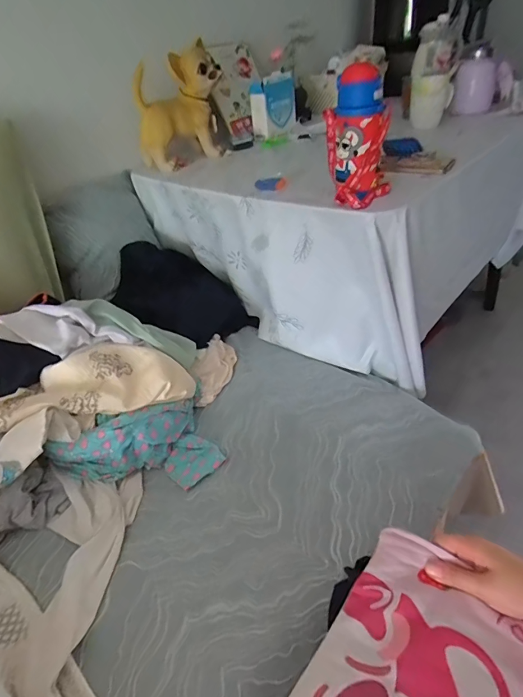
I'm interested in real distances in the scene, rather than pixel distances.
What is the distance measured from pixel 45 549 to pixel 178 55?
1045mm

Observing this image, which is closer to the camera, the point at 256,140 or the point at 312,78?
the point at 256,140

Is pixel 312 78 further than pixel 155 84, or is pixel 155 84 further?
pixel 312 78

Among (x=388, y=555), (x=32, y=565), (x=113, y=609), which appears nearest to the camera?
(x=388, y=555)

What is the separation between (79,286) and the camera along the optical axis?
1013 millimetres

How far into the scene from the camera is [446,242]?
4.082 ft

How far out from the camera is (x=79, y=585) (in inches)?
21.10

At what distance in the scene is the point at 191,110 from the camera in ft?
3.350

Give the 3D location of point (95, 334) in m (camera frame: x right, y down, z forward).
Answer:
(-0.312, -0.026, 0.748)

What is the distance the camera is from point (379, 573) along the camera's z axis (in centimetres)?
44.3

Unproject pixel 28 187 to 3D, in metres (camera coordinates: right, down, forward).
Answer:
(-0.475, -0.328, 0.816)

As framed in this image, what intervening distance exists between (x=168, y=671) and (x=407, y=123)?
1360mm

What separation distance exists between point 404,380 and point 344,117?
0.504 m

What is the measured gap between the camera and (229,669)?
47.5 centimetres

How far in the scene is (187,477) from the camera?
0.685 meters

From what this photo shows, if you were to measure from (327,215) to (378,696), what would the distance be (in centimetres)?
62.0

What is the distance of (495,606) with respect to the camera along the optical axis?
1.271ft

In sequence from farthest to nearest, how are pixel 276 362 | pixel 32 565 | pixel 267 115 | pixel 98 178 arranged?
pixel 267 115 > pixel 98 178 > pixel 276 362 > pixel 32 565

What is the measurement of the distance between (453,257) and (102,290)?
1.097 meters

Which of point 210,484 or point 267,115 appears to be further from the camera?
point 267,115

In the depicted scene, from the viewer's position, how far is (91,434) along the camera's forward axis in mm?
646

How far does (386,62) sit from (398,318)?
113.5 cm

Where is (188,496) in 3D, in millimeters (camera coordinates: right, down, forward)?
(-121, 244, 659)
